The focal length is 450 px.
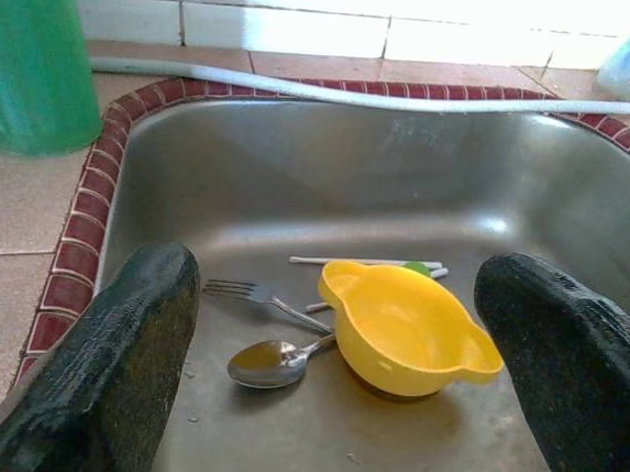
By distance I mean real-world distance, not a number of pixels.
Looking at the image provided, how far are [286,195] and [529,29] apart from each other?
301 mm

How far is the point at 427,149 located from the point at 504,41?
0.156 metres

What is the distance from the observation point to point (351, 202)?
42.8cm

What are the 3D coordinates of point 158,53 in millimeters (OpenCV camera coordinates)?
(-130, -152, 368)

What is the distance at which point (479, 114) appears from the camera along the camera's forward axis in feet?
1.283

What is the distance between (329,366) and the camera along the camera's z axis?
0.343m

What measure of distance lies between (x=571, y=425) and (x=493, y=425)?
11.41 inches

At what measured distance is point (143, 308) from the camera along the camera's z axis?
7.1 centimetres

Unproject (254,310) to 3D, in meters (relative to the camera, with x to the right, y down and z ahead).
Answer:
(-0.051, 0.063, 0.368)

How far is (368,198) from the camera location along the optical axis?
1.406 ft

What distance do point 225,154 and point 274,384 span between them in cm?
18.3

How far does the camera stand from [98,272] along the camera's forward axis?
191 mm

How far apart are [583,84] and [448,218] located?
189 millimetres

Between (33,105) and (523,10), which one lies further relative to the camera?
(523,10)

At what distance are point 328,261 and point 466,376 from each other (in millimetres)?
165

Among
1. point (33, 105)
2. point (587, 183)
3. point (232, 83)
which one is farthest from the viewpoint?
point (587, 183)

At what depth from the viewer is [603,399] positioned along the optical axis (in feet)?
0.212

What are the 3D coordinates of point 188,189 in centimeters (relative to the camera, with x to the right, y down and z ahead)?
(-10.0, -3.6, 34.9)

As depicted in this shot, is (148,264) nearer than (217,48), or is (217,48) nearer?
(148,264)

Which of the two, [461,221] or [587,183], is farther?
[461,221]

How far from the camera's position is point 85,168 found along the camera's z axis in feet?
0.776

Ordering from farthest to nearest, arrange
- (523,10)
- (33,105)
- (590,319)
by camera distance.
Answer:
(523,10) → (33,105) → (590,319)

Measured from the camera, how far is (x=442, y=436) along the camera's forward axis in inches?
12.35
